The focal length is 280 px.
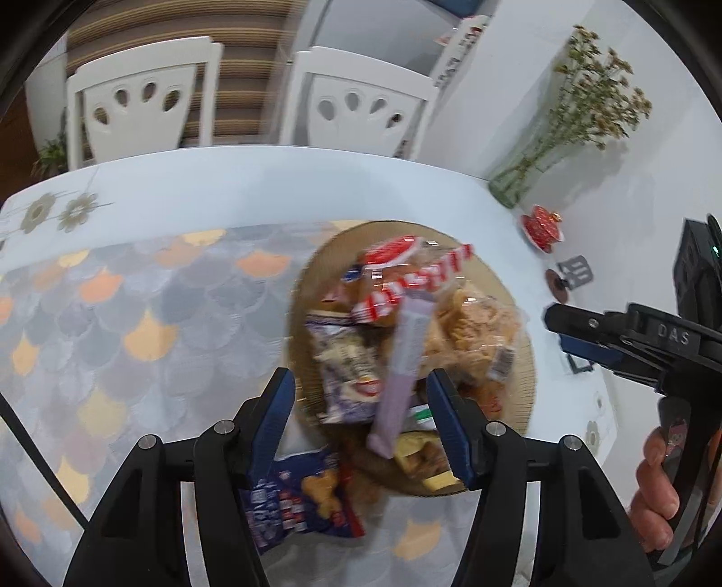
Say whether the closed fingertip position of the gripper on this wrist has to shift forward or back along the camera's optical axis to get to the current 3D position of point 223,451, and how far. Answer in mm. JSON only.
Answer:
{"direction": "back", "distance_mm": 69}

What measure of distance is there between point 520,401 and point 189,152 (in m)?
0.572

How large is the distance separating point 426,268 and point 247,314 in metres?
0.169

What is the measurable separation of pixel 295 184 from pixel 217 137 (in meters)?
1.438

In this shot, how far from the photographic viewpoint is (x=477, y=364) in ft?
0.671

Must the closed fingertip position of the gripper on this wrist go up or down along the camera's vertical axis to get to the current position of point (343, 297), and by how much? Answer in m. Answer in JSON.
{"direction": "up", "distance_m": 0.038}

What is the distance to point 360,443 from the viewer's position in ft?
0.648

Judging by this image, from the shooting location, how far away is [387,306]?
7.25 inches

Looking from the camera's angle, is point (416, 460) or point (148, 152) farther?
point (148, 152)

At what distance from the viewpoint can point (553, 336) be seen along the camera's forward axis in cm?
43.8

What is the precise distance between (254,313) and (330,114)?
47.9 cm

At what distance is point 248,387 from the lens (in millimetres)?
221

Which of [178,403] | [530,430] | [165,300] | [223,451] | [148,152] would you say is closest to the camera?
[223,451]

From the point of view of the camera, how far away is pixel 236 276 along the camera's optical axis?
26.5cm

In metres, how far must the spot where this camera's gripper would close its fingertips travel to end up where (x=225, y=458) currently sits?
0.079

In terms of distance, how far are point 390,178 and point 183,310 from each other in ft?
1.324

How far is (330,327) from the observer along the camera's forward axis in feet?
0.735

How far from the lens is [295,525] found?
15.1cm

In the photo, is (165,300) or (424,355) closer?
(424,355)

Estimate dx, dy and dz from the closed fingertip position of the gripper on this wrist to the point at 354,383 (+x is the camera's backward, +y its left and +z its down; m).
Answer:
(-0.074, 0.002, 0.027)

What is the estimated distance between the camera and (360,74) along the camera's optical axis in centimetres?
43.1

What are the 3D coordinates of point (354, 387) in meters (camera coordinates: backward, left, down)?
(-0.203, 0.002, 0.065)

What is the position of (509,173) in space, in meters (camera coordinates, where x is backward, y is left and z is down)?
(-0.570, -0.387, -0.327)

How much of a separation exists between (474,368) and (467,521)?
0.638 feet

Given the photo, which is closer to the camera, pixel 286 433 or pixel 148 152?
pixel 286 433

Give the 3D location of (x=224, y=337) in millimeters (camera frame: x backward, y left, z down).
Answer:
(-234, 122, 33)

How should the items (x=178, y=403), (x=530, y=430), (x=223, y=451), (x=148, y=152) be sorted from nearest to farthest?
(x=223, y=451)
(x=178, y=403)
(x=530, y=430)
(x=148, y=152)
